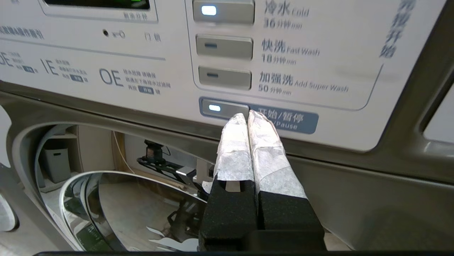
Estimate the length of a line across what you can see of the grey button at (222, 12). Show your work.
True size ≈ 3.0 cm
Edges: (193, 12), (254, 12)
Size in the image = 254 − 193 = 61 px
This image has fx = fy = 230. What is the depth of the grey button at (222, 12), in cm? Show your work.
Depth = focal length × true size / size in the image = 230 × 3.0 / 61 = 11.3 cm
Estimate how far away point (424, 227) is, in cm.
13.2
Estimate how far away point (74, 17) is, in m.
0.133
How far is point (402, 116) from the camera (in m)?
0.110
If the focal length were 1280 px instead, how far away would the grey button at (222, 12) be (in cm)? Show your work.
Depth = focal length × true size / size in the image = 1280 × 3.0 / 61 = 63.0 cm
